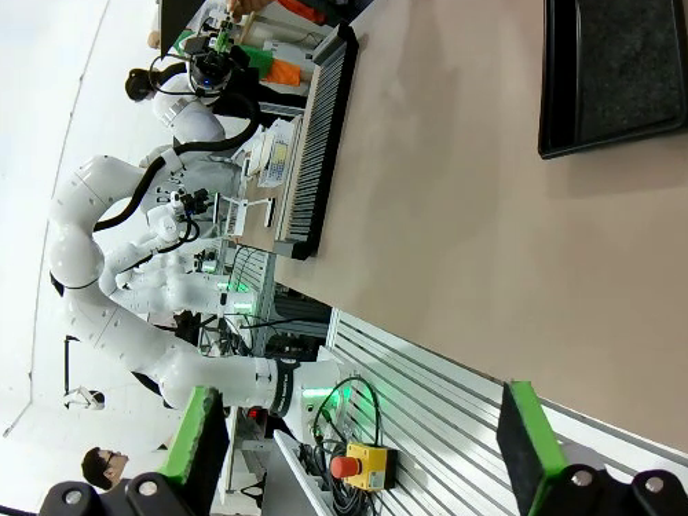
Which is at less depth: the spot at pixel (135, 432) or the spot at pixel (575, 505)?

spot at pixel (575, 505)

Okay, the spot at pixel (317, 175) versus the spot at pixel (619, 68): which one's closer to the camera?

spot at pixel (619, 68)

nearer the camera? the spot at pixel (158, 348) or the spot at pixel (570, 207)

spot at pixel (570, 207)

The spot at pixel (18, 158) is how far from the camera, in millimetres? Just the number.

4468

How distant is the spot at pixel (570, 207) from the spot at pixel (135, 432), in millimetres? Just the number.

5775

